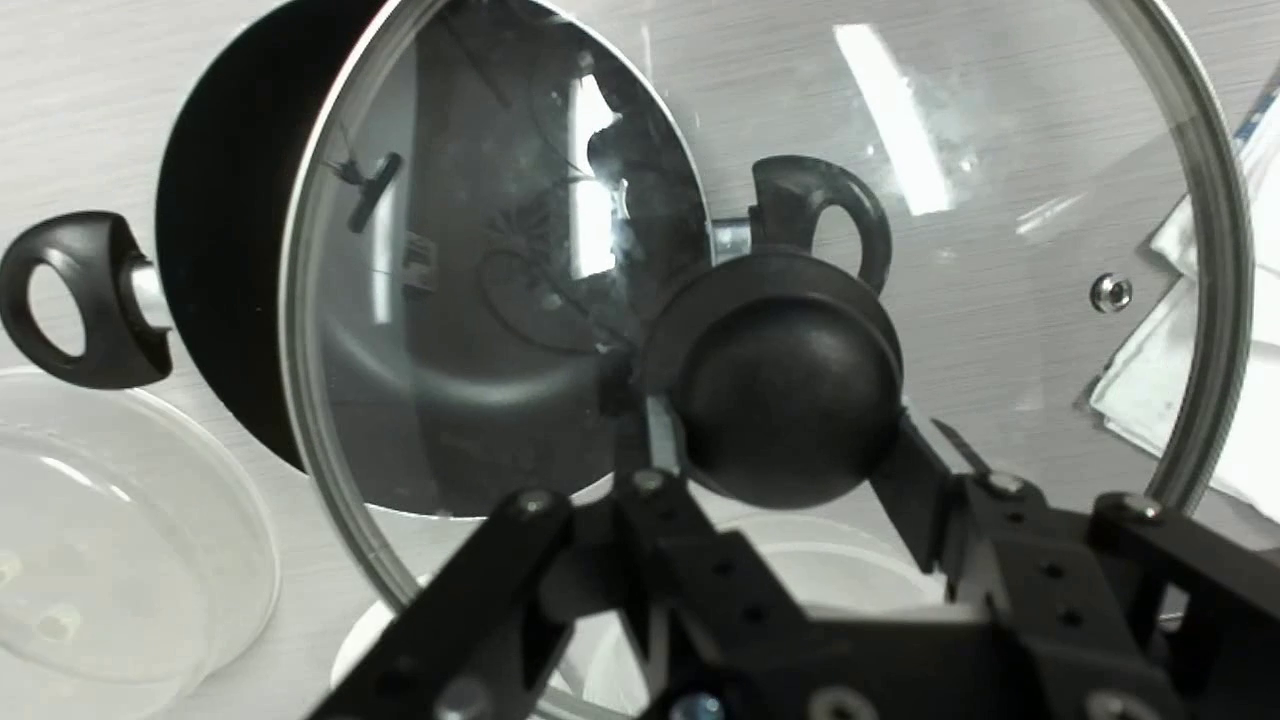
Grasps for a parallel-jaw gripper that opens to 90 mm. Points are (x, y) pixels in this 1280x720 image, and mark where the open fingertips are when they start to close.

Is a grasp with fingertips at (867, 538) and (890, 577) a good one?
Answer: No

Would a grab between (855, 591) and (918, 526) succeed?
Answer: Yes

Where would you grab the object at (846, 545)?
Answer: [[827, 565], [857, 521]]

